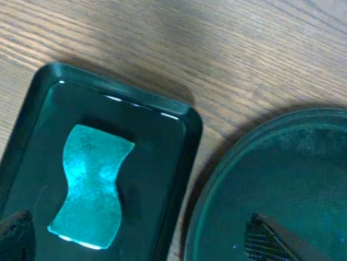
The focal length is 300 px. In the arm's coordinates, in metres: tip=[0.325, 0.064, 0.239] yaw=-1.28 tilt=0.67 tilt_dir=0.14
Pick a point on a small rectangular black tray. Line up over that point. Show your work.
Small rectangular black tray: pixel (167, 136)
Spot straight below the gripper: (114, 196)
Offset right in the picture ≈ 0.061 m
Offset up in the picture ≈ 0.069 m
Picture right, in the arm's axes = (cos(yaw), sin(yaw)) = (cos(-1.28), sin(-1.28)) = (0.287, -0.958)
Picture up, in the arm's axes = (-sin(yaw), cos(yaw)) = (0.958, 0.287)
Move = offset right × picture right + offset up × picture up = 0.061 × (0.287, -0.958) + 0.069 × (0.958, 0.287) = (0.084, -0.039) m
New position = tip + move = (0.325, 0.064) + (0.084, -0.039) = (0.409, 0.025) m
Distance to move = √(0.084² + (-0.039)²) = 0.093 m
Already lined up (within 0.02 m)? 0.093 ≥ 0.02, so no
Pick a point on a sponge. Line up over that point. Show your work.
Sponge: pixel (88, 185)
Spot straight below the gripper: (114, 196)
Offset right in the picture ≈ -0.026 m
Offset up in the picture ≈ 0.011 m
Picture right, in the arm's axes = (cos(yaw), sin(yaw)) = (cos(-1.28), sin(-1.28)) = (0.287, -0.958)
Picture up, in the arm's axes = (-sin(yaw), cos(yaw)) = (0.958, 0.287)
Move = offset right × picture right + offset up × picture up = -0.026 × (0.287, -0.958) + 0.011 × (0.958, 0.287) = (0.003, 0.028) m
New position = tip + move = (0.325, 0.064) + (0.003, 0.028) = (0.328, 0.092) m
Distance to move = √(0.003² + 0.028²) = 0.028 m
Already lined up (within 0.02 m)? 0.028 ≥ 0.02, so no
